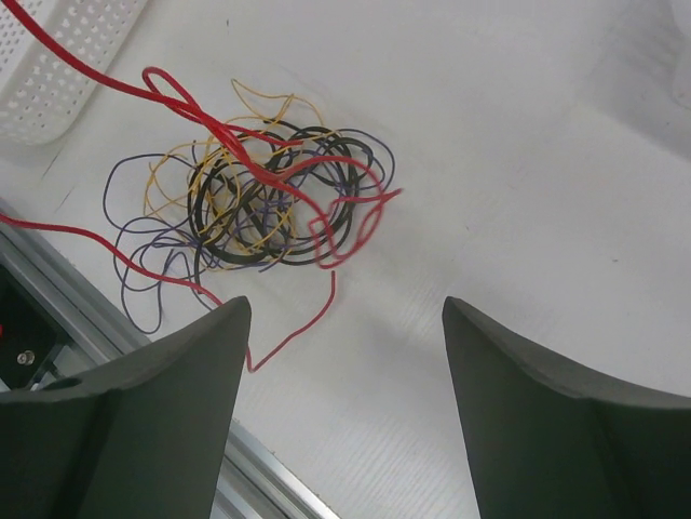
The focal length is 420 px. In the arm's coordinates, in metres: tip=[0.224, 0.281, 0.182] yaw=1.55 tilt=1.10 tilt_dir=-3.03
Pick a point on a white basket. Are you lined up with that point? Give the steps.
White basket: pixel (44, 94)
Where the gripper would land, going straight down: (403, 334)
Gap right in the image ≈ -0.305 m
Gap up in the image ≈ 0.213 m
Image right, in the arm's axes = (cos(yaw), sin(yaw)) = (cos(1.55), sin(1.55)) = (0.021, 1.000)
Image up, in the arm's axes = (-sin(yaw), cos(yaw)) = (-1.000, 0.021)
Move = gap right × image right + gap up × image up = -0.305 × (0.021, 1.000) + 0.213 × (-1.000, 0.021) = (-0.219, -0.301) m
Target = tip + move = (0.224, 0.281) + (-0.219, -0.301) = (0.005, -0.020) m
Distance to move = √((-0.219)² + (-0.301)²) = 0.372 m
Lined up (within 0.02 m)? 0.372 ≥ 0.02, so no
